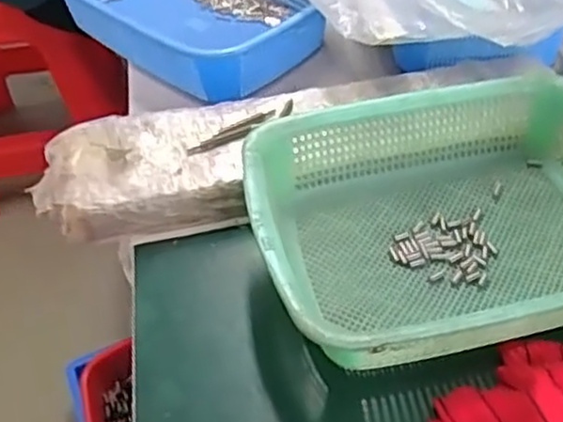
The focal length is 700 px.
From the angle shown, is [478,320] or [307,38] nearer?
[478,320]

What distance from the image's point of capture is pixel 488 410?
42.5 centimetres

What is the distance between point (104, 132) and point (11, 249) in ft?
3.692

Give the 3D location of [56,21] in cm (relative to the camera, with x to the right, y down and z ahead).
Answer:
(-40.3, -34.2, 131.2)

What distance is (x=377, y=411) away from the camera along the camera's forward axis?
474mm

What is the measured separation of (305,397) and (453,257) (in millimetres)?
158

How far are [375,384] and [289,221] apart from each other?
0.474ft

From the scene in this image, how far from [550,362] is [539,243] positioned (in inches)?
4.72

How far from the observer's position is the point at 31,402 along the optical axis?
1.584 meters

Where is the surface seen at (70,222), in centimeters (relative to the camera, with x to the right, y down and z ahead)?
(-15.9, 0.9, 54.7)

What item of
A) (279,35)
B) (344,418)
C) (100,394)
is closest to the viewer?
(344,418)

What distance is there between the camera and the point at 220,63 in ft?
2.092

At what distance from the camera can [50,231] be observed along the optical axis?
1624mm

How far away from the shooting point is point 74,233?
0.556 meters

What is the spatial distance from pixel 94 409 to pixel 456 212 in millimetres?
830

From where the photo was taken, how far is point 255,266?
0.547 metres

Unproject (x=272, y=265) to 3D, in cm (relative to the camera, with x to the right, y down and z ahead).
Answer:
(-0.6, 3.4, 43.9)

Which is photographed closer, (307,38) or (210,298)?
(210,298)

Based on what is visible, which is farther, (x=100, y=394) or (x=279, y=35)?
(x=100, y=394)

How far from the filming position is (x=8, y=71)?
1.760 m

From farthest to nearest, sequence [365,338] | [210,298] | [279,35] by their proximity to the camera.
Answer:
[279,35] → [210,298] → [365,338]

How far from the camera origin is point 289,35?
662mm

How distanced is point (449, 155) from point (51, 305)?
4.157 ft
